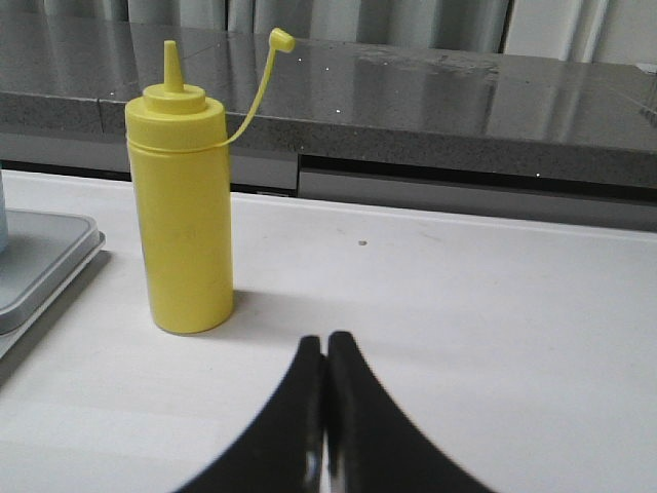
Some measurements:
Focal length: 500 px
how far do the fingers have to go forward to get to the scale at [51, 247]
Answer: 27 centimeters
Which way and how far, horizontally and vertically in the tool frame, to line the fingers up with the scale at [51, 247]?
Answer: left 22 centimeters, down 8 centimeters
